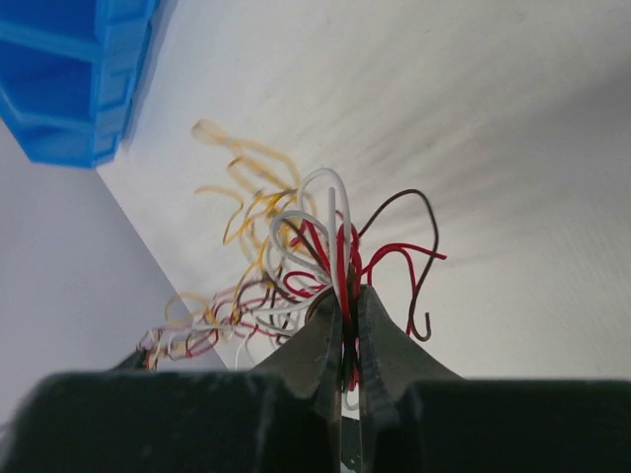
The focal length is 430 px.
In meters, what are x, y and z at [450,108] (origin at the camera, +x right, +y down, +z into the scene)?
(0.066, -0.062, 0.201)

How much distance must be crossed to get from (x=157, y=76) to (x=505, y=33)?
0.358 m

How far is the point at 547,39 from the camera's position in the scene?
0.505ft

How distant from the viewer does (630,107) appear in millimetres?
143

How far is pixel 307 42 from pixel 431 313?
19.4 centimetres

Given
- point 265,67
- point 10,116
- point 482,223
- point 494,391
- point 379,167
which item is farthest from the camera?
point 10,116

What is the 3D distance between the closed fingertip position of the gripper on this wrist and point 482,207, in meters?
0.105

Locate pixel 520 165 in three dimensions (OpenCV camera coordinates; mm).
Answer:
(95, -33, 187)

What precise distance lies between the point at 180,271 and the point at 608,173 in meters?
0.707

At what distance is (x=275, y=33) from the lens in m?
0.271

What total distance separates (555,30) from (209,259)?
525 millimetres

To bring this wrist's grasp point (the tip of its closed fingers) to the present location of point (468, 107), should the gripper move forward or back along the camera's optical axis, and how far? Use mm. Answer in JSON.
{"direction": "forward", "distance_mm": 45}

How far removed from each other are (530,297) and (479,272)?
0.103ft

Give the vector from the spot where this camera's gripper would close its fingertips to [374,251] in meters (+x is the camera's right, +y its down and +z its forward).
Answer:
(0.030, -0.007, 0.158)

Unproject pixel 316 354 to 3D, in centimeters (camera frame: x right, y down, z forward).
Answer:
(0.0, 2.3, 8.4)

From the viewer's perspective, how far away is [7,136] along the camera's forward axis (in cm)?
85.9

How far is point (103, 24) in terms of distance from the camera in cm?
32.8

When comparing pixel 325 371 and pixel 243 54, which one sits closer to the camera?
pixel 325 371

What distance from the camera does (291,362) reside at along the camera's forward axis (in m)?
0.080

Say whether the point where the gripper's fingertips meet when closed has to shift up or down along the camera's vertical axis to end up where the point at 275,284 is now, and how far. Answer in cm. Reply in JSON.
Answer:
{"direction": "down", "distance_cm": 3.3}

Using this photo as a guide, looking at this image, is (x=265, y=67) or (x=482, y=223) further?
(x=265, y=67)

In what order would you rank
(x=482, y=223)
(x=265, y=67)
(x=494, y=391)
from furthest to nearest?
1. (x=265, y=67)
2. (x=482, y=223)
3. (x=494, y=391)

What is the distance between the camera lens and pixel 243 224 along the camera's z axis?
45.5cm

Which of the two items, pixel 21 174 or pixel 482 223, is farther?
pixel 21 174

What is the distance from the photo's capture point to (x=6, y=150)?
33.78 inches

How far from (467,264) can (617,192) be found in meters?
0.095

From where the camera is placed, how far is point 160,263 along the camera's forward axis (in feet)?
2.843
